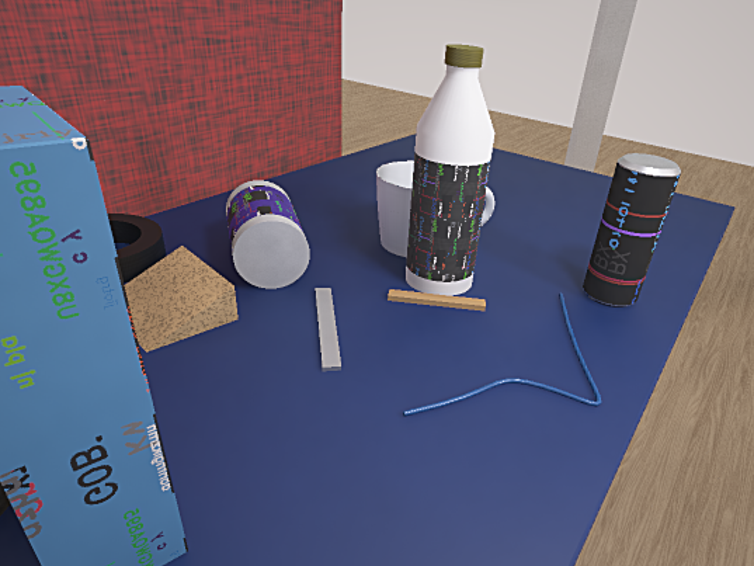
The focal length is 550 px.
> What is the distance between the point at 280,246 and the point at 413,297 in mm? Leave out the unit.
126
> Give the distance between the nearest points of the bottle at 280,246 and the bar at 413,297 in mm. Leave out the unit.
78
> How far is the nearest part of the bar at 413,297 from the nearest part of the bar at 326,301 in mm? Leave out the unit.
50
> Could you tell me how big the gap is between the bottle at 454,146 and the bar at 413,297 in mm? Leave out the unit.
7
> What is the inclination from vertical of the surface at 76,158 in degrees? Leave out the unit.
0
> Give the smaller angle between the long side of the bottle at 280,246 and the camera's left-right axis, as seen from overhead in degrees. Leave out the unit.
74
